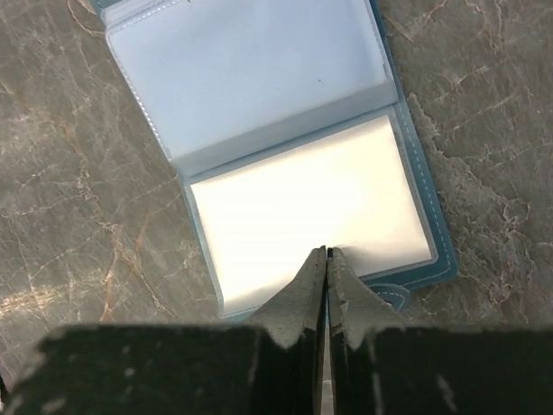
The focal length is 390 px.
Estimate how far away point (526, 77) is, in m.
0.15
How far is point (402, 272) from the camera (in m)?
0.16
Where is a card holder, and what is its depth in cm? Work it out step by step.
Location: (259, 74)
Opposite edges: (174, 167), (402, 94)
Apparent span = √((402 - 174)² + (167 - 94)²) = 239 px
Real span ≈ 10.1 cm
Distance = focal length × real span / apparent span = 390 × 10.1 / 239 = 16.5 cm
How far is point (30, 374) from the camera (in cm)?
3.1
